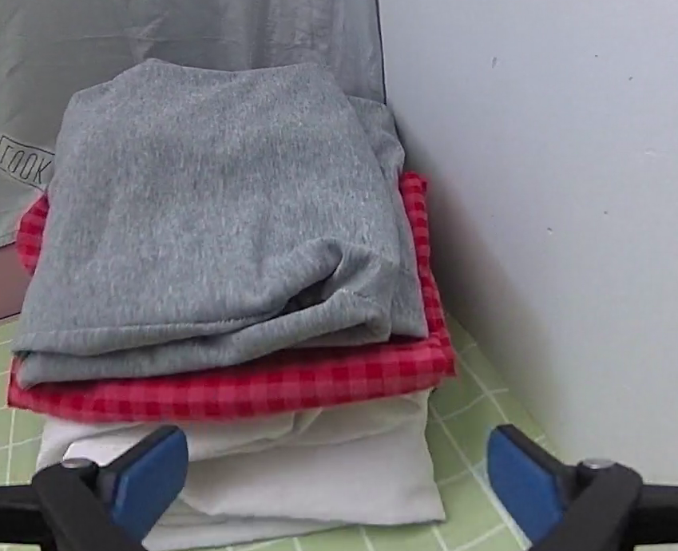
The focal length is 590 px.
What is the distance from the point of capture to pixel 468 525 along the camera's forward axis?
310 mm

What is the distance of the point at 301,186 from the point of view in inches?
13.49

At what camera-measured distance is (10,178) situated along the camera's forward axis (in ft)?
1.610

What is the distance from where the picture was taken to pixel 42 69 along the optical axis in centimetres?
44.4

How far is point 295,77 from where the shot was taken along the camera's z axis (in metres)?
0.416

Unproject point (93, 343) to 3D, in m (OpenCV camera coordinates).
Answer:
(-0.120, 0.033, 0.272)

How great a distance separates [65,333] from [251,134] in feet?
0.542

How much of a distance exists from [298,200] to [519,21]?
155mm

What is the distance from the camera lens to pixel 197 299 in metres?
0.274

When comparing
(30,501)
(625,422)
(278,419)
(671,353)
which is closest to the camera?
(30,501)

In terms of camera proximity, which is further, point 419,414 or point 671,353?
point 419,414

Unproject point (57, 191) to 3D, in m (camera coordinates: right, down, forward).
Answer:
(-0.168, -0.051, 0.326)

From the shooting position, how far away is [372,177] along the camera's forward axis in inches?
13.59

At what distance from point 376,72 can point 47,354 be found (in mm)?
319

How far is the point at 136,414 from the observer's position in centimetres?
28.0

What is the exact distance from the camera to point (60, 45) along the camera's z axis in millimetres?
438

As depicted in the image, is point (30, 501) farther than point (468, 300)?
No

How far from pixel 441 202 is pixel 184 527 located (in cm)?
27.3

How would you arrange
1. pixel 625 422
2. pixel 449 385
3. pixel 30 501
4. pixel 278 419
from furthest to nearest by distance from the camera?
pixel 449 385
pixel 278 419
pixel 625 422
pixel 30 501

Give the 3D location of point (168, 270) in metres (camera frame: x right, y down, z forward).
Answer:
(-0.085, -0.003, 0.290)

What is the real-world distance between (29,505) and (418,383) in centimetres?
21.9

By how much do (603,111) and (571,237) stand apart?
71mm

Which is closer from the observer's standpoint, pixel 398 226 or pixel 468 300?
pixel 398 226
